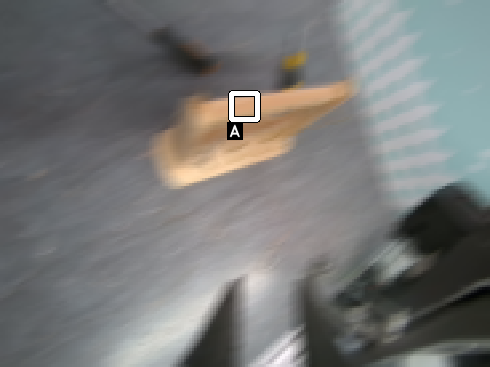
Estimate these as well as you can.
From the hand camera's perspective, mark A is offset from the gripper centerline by 6 cm up.
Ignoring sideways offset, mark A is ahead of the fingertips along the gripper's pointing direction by 15 cm.
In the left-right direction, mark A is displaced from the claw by 2 cm to the left.
